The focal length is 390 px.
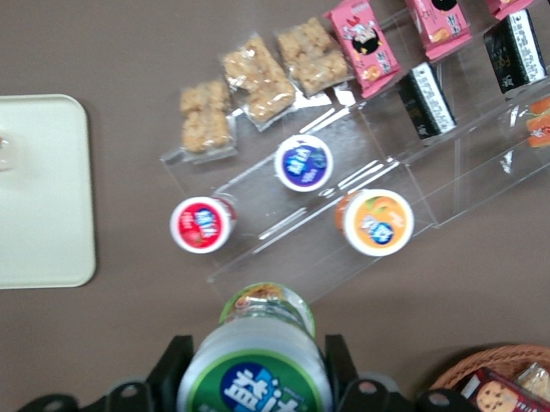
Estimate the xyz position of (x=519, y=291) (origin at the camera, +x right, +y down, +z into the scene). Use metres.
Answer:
(0.350, 0.123, 0.535)

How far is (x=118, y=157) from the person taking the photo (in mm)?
546

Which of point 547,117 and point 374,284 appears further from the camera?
point 374,284

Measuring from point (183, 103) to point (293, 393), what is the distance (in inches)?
17.79

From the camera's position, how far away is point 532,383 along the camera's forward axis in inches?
19.64

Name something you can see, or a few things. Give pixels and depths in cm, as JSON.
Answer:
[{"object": "gum", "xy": [255, 386], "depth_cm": 12.6}]

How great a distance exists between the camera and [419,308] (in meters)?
0.54

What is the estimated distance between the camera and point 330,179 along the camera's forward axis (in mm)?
536

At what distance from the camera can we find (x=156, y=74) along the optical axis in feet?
1.77

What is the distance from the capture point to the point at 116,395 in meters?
0.10

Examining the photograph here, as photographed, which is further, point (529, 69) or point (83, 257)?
point (83, 257)

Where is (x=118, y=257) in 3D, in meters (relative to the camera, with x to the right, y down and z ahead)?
(-0.221, 0.073, 0.549)

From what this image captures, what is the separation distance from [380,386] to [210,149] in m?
0.42

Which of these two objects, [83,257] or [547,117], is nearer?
[547,117]

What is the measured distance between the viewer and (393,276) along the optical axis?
1.770 feet

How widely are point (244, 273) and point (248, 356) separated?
0.42 m

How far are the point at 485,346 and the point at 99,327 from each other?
55.5 centimetres

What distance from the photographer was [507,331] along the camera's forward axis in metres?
0.54
